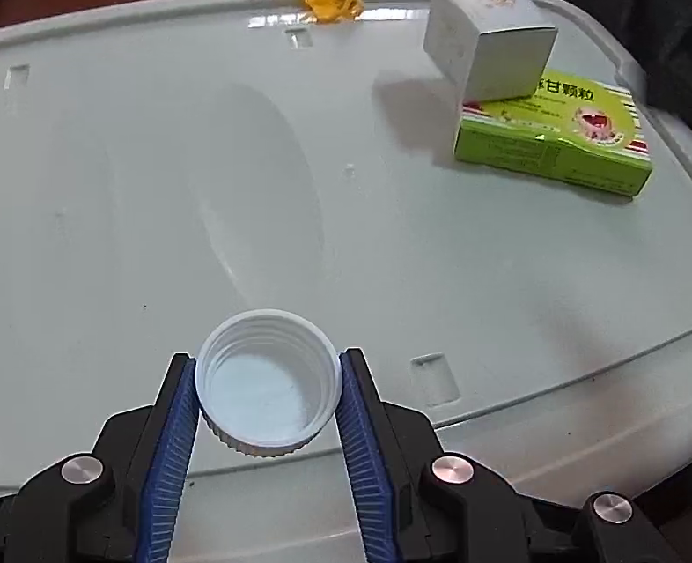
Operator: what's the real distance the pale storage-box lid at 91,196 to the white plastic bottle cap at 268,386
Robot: ~23 cm.
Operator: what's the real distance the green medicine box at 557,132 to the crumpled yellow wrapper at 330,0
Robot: ~23 cm.
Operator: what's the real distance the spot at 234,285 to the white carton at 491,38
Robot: ~20 cm.
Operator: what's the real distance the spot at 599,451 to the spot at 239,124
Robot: ~29 cm.
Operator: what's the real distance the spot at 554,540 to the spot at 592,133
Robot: ~32 cm.
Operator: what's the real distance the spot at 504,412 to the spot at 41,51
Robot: ~42 cm.
